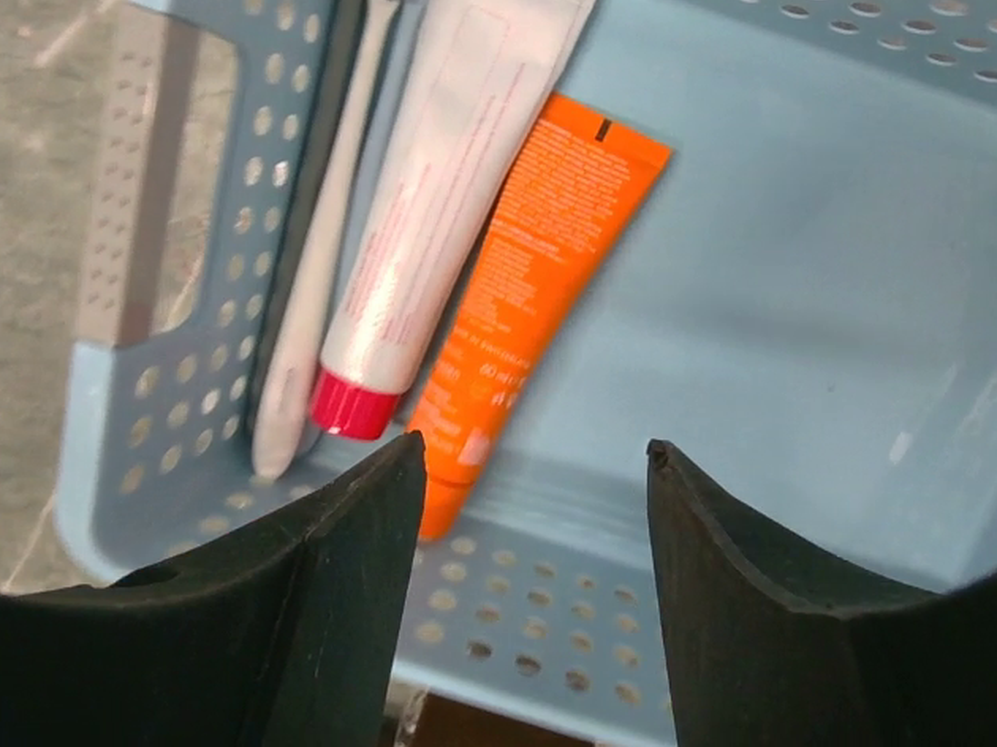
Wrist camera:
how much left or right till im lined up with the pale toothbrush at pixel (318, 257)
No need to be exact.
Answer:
7 centimeters left
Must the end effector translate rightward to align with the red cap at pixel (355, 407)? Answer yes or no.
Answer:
no
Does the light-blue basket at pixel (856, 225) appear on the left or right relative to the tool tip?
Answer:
right
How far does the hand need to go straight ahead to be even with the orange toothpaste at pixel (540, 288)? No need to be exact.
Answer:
~8 centimeters
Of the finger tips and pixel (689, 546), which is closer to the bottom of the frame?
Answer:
pixel (689, 546)
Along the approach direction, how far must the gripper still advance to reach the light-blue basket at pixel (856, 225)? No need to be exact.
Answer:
~10 centimeters
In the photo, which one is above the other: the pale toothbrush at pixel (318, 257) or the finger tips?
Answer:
the pale toothbrush at pixel (318, 257)
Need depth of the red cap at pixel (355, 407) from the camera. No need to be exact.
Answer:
~22 centimeters
